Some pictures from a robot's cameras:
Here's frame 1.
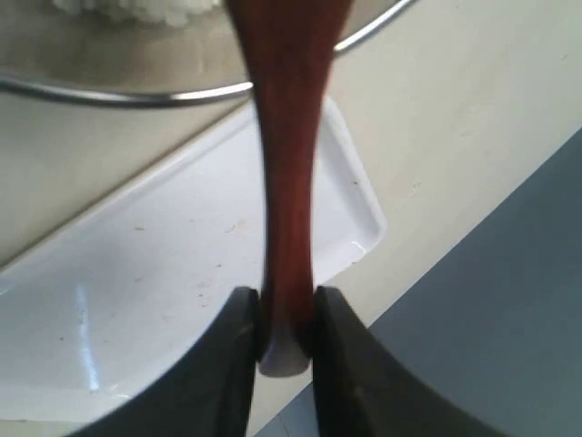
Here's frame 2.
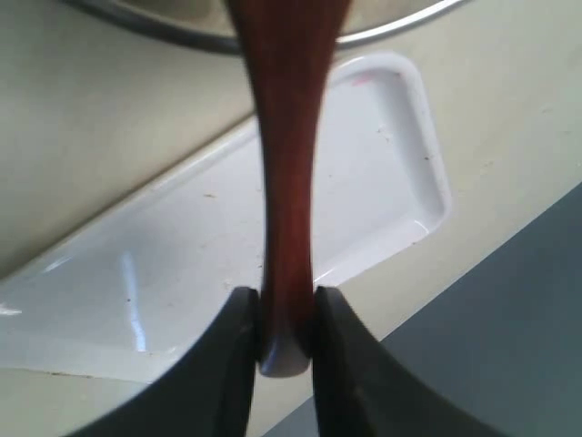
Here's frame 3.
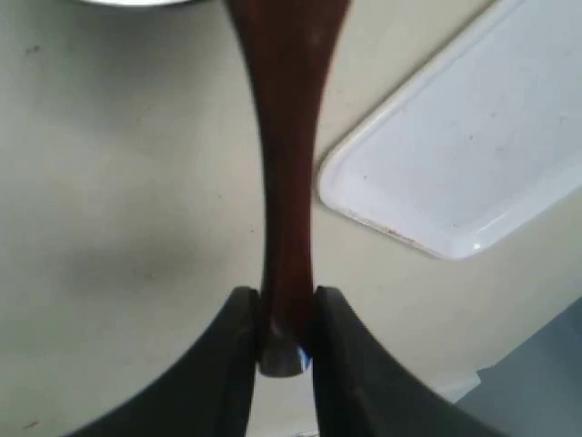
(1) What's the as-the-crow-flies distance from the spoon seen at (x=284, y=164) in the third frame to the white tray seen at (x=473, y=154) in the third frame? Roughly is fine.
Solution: The direct distance between the spoon seen at (x=284, y=164) in the third frame and the white tray seen at (x=473, y=154) in the third frame works out to 195 millimetres.
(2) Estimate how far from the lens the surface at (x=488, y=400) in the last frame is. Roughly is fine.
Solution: Seen from the camera, the surface at (x=488, y=400) in the last frame lies at a depth of 1040 millimetres.
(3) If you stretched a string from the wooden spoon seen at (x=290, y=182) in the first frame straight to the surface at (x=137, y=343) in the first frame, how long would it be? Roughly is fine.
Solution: The surface at (x=137, y=343) in the first frame lies at a distance from the wooden spoon seen at (x=290, y=182) in the first frame of about 238 millimetres.
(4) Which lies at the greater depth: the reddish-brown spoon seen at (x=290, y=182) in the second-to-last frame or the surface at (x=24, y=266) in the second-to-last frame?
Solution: Of the reddish-brown spoon seen at (x=290, y=182) in the second-to-last frame and the surface at (x=24, y=266) in the second-to-last frame, the camera is farther from the surface at (x=24, y=266) in the second-to-last frame.
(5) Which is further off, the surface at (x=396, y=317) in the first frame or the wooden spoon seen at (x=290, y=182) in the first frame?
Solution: Out of the surface at (x=396, y=317) in the first frame and the wooden spoon seen at (x=290, y=182) in the first frame, the one further from the camera is the surface at (x=396, y=317) in the first frame.
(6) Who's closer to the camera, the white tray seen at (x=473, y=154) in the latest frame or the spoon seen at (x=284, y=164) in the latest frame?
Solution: Of the two, the white tray seen at (x=473, y=154) in the latest frame and the spoon seen at (x=284, y=164) in the latest frame, the one nearest the camera is the spoon.
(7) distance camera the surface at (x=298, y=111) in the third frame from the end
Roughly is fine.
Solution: The surface at (x=298, y=111) in the third frame from the end has a depth from the camera of 82 millimetres.
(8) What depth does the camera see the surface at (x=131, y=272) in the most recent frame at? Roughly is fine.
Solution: The distance from the camera to the surface at (x=131, y=272) in the most recent frame comes out to 244 millimetres.
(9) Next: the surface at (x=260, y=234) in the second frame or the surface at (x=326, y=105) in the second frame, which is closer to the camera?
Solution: Comparing the surface at (x=260, y=234) in the second frame with the surface at (x=326, y=105) in the second frame, the nearer to the camera is the surface at (x=326, y=105) in the second frame.
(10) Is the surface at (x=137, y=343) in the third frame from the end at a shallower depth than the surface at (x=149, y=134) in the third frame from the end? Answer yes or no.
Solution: no
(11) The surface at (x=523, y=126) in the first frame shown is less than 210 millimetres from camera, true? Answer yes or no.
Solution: no
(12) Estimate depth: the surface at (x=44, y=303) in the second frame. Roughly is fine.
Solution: The surface at (x=44, y=303) in the second frame is at a depth of 227 millimetres.
